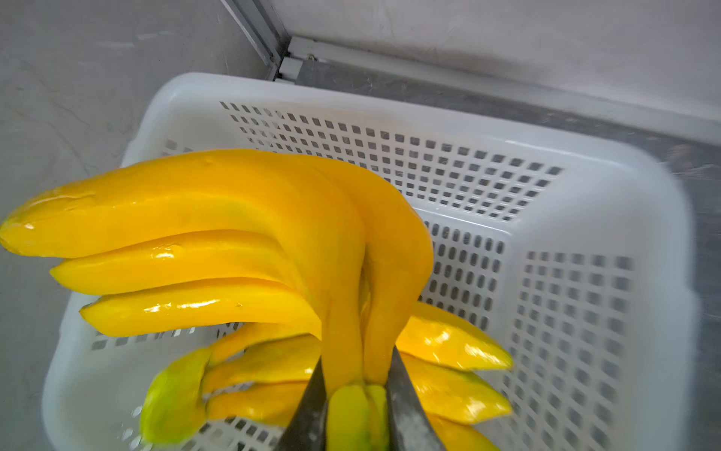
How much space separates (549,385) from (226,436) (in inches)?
9.07

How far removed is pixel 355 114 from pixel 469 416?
19.4cm

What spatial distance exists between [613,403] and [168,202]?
0.226 metres

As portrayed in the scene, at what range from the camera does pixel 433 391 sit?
0.530 feet

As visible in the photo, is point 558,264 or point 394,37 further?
point 394,37

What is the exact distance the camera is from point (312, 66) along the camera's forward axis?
0.289 meters

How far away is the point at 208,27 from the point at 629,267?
0.386 meters

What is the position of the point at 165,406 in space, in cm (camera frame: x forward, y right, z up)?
(15.9, -12.3, -11.3)

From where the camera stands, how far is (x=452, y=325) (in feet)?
0.563

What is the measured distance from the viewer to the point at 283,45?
12.32 inches

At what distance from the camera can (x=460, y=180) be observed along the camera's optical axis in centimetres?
19.2

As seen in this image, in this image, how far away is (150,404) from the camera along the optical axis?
0.158 m

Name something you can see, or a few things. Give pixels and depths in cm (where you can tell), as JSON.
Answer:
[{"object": "banana", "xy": [234, 203]}, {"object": "basket", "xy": [609, 195], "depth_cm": 14.3}]

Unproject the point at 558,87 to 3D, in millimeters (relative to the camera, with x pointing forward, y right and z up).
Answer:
(238, 188, 113)

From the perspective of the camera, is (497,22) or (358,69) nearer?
(497,22)

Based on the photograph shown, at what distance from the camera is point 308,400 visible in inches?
2.63

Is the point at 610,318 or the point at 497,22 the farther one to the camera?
the point at 497,22

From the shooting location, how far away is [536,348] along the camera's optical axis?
184 millimetres
